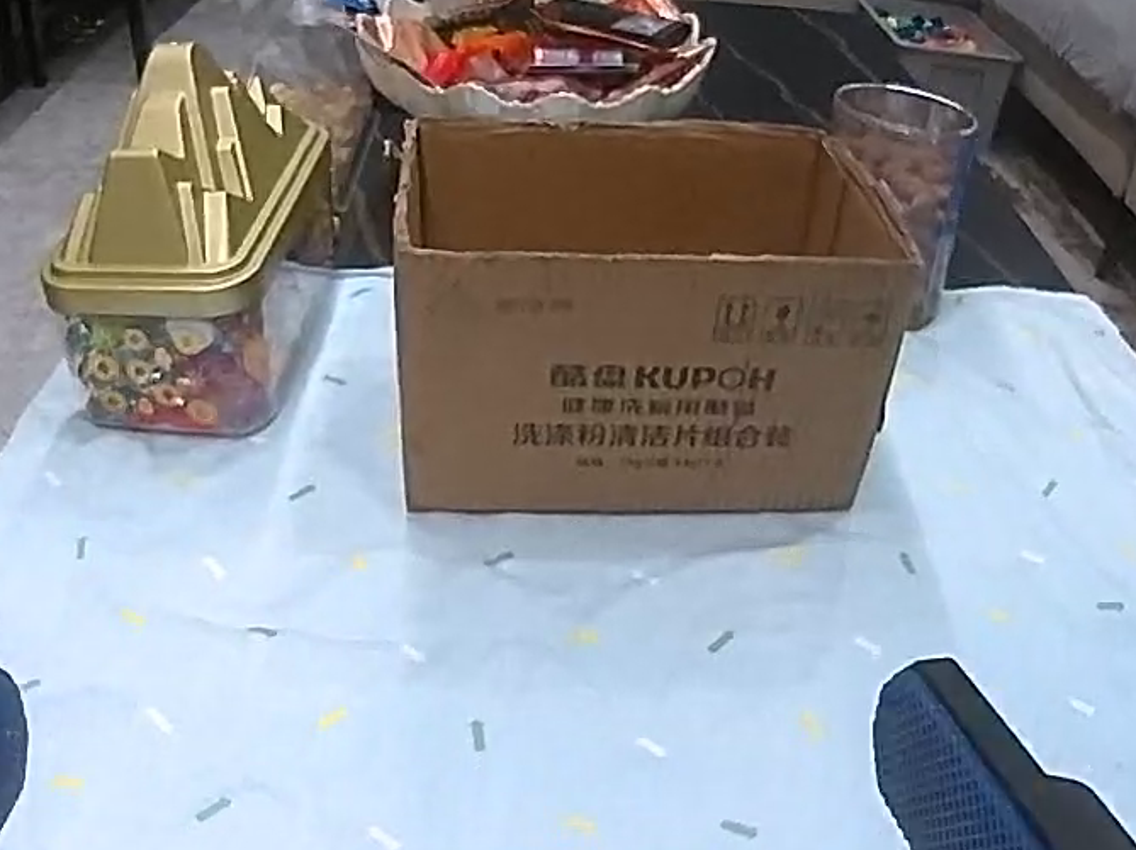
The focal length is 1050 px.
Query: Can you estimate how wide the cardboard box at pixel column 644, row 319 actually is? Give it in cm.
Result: 23.5 cm.
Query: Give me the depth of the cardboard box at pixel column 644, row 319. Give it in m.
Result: 0.449 m.
